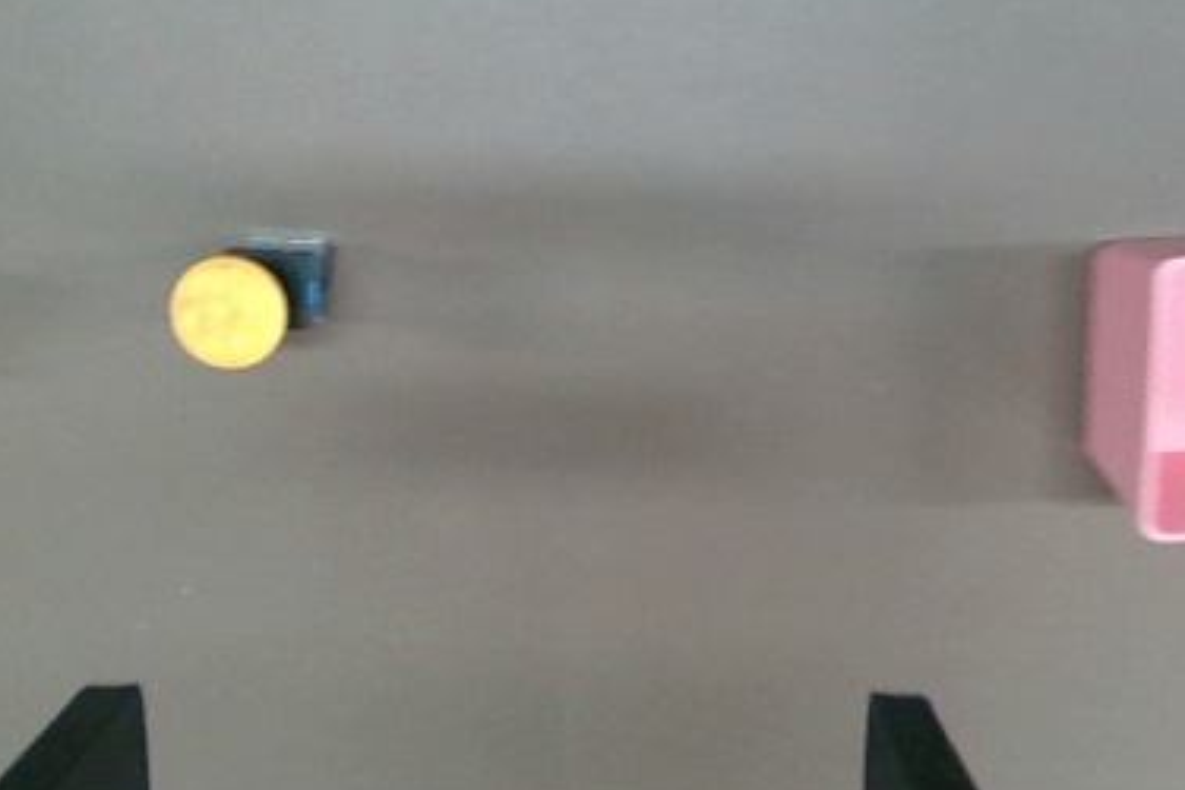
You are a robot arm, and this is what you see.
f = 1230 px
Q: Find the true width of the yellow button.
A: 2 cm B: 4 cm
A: B
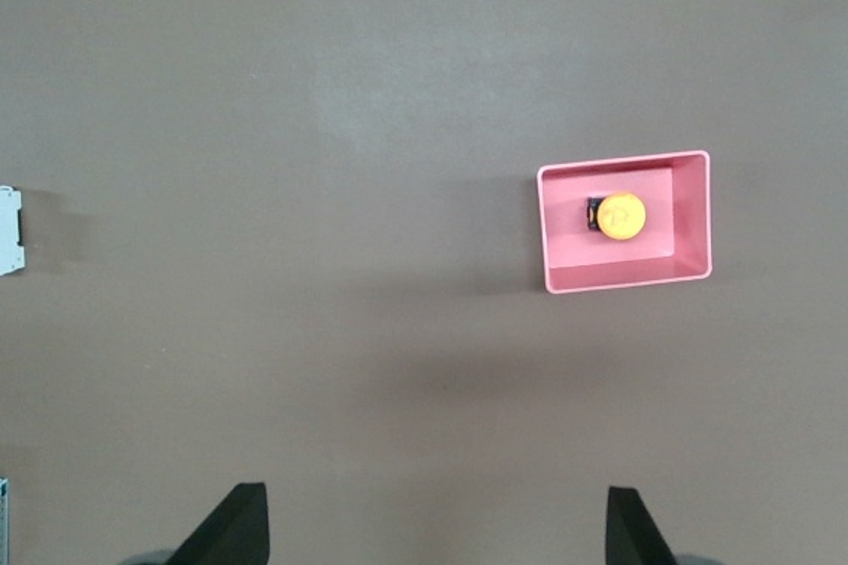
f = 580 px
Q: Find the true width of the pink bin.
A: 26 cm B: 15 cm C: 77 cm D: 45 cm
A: B
